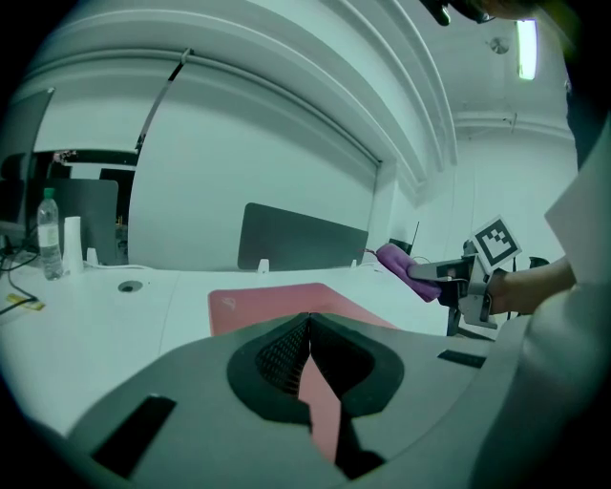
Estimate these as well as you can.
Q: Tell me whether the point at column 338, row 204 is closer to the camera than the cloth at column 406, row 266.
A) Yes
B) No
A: B) No
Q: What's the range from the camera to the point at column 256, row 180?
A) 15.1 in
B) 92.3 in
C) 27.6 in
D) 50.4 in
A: C) 27.6 in
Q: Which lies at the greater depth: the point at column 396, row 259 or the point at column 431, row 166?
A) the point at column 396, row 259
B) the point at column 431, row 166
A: B) the point at column 431, row 166
